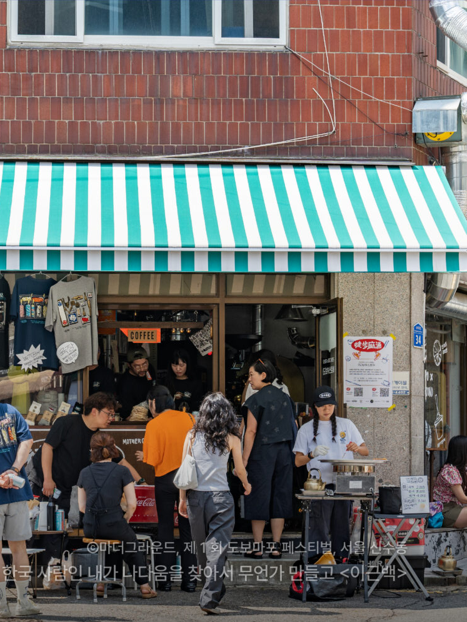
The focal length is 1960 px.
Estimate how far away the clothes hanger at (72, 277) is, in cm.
2148.4
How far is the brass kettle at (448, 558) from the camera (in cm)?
2014.1
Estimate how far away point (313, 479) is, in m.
18.109
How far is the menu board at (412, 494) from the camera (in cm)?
1834.4
